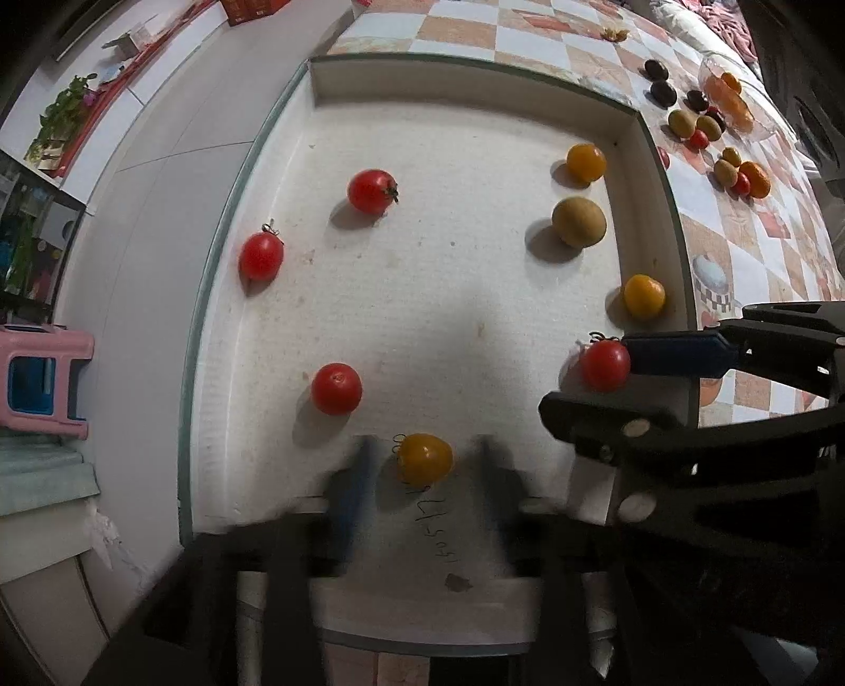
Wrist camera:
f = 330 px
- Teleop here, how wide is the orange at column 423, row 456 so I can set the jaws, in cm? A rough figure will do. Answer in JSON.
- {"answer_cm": 2}
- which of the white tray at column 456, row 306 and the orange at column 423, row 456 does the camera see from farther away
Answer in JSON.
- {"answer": "white tray"}
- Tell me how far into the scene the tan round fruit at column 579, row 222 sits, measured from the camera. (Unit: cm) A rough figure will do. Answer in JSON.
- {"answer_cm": 12}
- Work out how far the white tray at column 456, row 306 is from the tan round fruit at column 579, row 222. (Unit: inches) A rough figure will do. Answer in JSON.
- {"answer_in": 3}
